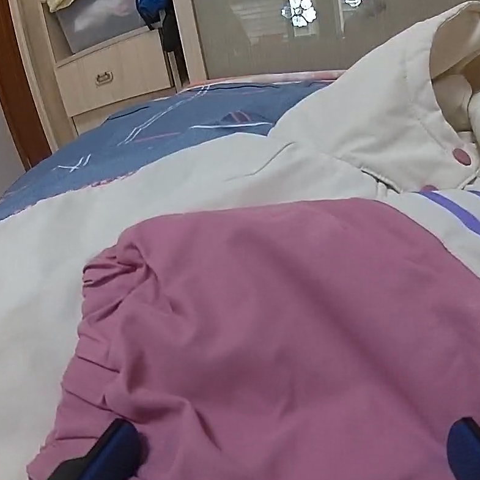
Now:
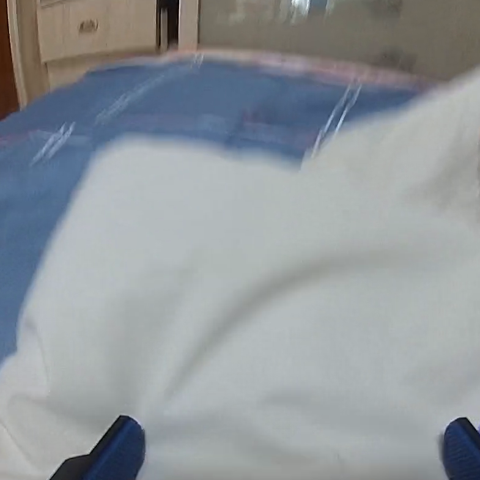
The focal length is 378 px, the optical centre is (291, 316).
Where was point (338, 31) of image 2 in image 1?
[333, 41]
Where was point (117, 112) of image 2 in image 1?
[129, 141]
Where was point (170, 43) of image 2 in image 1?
[183, 82]
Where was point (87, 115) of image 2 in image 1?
[104, 148]
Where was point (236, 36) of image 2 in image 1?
[241, 64]
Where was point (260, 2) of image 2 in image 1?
[255, 27]
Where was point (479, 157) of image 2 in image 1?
[432, 91]
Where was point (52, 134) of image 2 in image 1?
[72, 166]
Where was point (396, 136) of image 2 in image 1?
[346, 90]
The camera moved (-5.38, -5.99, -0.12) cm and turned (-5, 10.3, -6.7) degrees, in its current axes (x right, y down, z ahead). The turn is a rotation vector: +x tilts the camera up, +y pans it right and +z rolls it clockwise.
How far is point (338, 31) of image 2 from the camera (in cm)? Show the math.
Same point in image 1: (333, 41)
Lens distortion: too large to triangulate
Depth ~ 69.3 cm
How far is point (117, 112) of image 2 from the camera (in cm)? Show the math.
Same point in image 1: (129, 141)
Lens distortion: too large to triangulate
Depth ~ 40.3 cm
